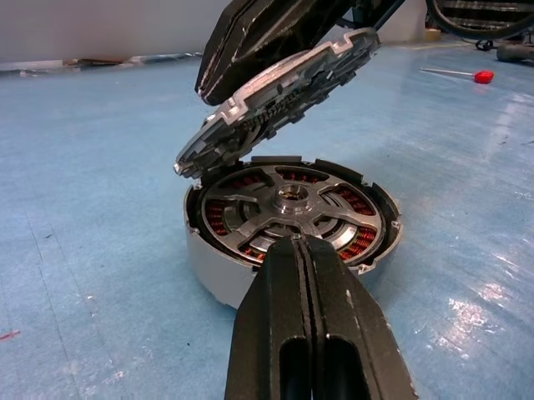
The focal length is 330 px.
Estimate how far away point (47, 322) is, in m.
0.126
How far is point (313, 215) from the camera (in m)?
0.140
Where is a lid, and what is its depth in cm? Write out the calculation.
Pixel: (275, 99)
Edge pixels: (174, 167), (375, 32)
Size in pixels = √((375 - 174)² + (167 - 32)²) = 242 px
Real size ≈ 8.1 cm
Distance from the camera = focal length × real size / size in pixels = 330 × 8.1 / 242 = 11.0 cm
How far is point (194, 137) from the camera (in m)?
0.105
